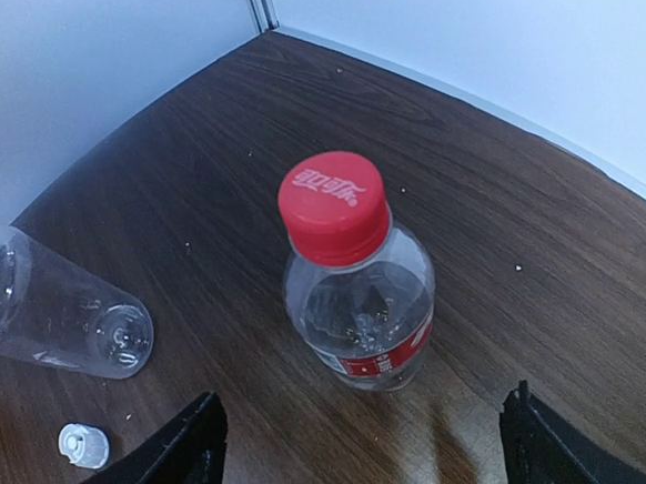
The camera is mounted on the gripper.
how do i move the hand so it points straight at the red cap at (334, 211), left/right and up/down
(A) left 8 millimetres; down 49 millimetres
(B) left 8 millimetres; up 49 millimetres
(B) left 8 millimetres; up 49 millimetres

How far left/right, up/down and in/out from the fingertips is the small bottle at (359, 279)?
(A) left 2 millimetres; up 21 millimetres; forward 38 millimetres
(B) left 2 millimetres; down 21 millimetres; forward 38 millimetres
(A) left 2 millimetres; up 21 millimetres; forward 38 millimetres

Does the ray from the fingers go within 10 millimetres of the label at (371, 366)?
(A) Yes
(B) No
(B) No

How should I move, left or right, to get my gripper in line with the white cap at (82, 444)?
(A) left
(B) right
(A) left

How much does the wrist need to advance for the fingertips to be even with the label at (371, 366)?
(A) 45 millimetres
(B) 91 millimetres
(A) 45 millimetres

88 millimetres forward along the gripper axis — would that still leave it short of the white cap at (82, 444)?
(A) No
(B) Yes
(A) No

